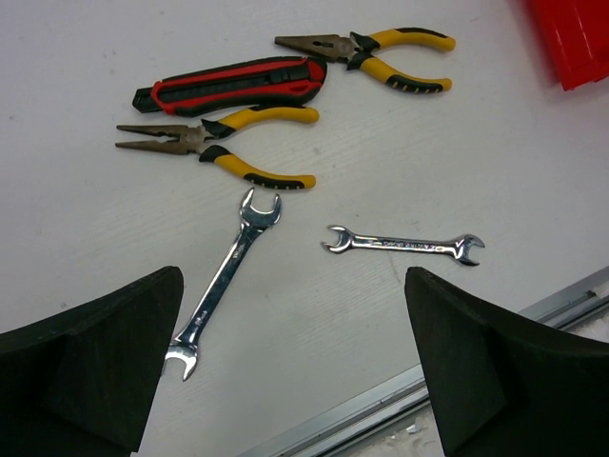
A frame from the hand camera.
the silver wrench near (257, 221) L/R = left
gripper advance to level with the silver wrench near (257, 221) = 12.2 cm
